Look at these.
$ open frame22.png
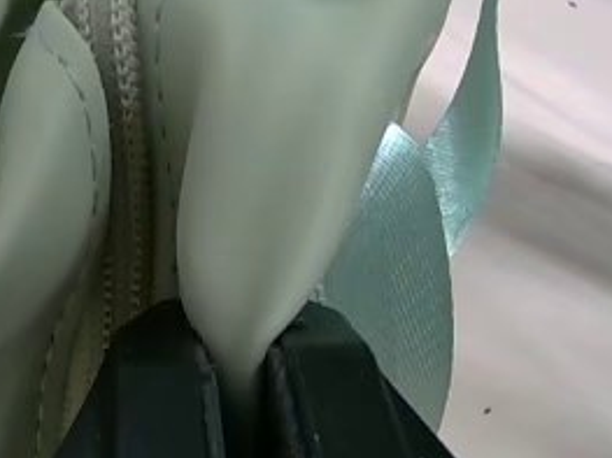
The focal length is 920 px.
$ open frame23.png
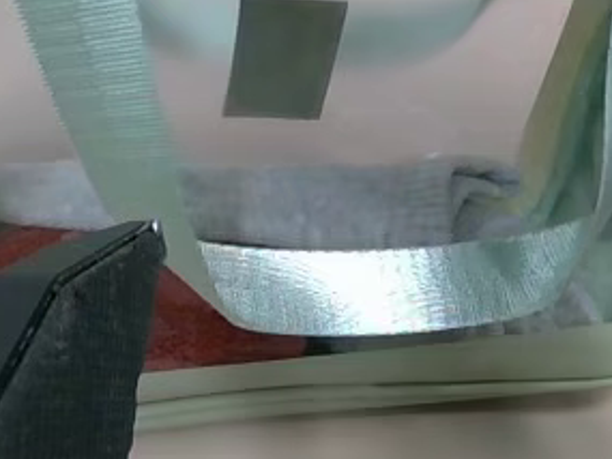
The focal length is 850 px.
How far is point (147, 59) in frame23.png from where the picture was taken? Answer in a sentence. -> The distance from the camera to point (147, 59) in frame23.png is 17.3 centimetres.
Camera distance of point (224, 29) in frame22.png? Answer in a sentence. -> The camera sees point (224, 29) in frame22.png at a depth of 9.1 centimetres.
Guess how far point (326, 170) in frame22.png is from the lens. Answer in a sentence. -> The camera is separated from point (326, 170) in frame22.png by 8.7 centimetres.
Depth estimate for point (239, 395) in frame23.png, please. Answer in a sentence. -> The camera is separated from point (239, 395) in frame23.png by 24.5 centimetres.
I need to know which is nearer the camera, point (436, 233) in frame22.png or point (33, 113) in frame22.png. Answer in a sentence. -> Point (436, 233) in frame22.png and point (33, 113) in frame22.png differ in depth, and the closer of them is point (33, 113) in frame22.png.
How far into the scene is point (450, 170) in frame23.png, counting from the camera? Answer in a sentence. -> From where the picture was taken, point (450, 170) in frame23.png is about 27.0 centimetres away.
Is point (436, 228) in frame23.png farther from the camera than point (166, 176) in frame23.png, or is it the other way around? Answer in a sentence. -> Between point (436, 228) in frame23.png and point (166, 176) in frame23.png, the one lying at greater depth is point (436, 228) in frame23.png.
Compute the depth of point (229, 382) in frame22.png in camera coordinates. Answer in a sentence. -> From the lens, point (229, 382) in frame22.png is about 8.0 centimetres away.
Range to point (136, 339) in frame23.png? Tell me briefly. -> Point (136, 339) in frame23.png is at a depth of 9.5 centimetres.
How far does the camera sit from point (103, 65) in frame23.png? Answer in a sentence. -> As far as I can tell, point (103, 65) in frame23.png is 17.3 centimetres from the camera.
